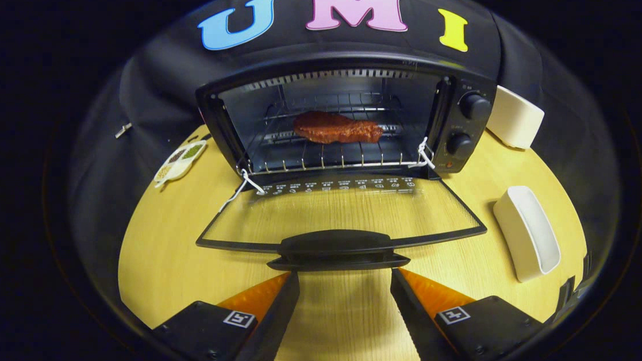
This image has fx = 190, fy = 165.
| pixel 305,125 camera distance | 22.2 cm |
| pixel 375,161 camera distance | 25.6 cm |
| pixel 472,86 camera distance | 12.8 cm |
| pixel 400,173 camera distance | 25.1 cm |
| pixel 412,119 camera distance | 23.5 cm |
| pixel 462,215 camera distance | 19.5 cm |
